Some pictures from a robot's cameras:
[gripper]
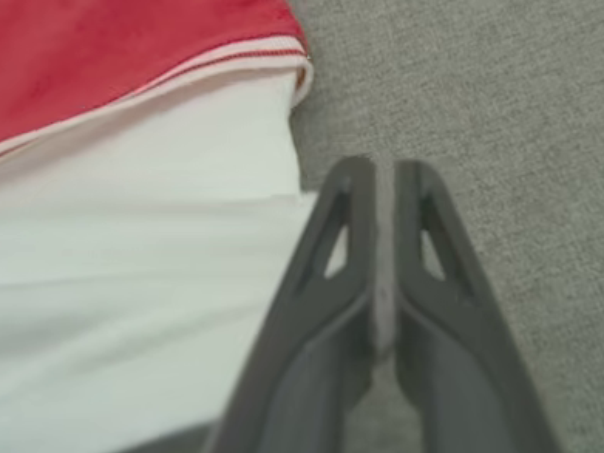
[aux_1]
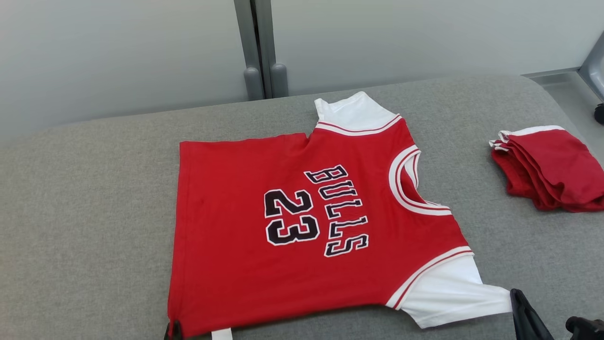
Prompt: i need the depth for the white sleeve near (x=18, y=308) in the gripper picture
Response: approx. 146 mm

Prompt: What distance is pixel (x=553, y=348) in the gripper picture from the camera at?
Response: approx. 146 mm

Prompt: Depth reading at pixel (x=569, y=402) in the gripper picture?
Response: approx. 141 mm

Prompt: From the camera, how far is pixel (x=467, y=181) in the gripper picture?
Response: approx. 168 mm

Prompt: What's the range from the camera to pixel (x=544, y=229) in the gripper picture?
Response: approx. 158 mm

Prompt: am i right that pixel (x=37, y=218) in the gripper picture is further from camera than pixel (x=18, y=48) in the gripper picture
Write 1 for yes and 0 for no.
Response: 0

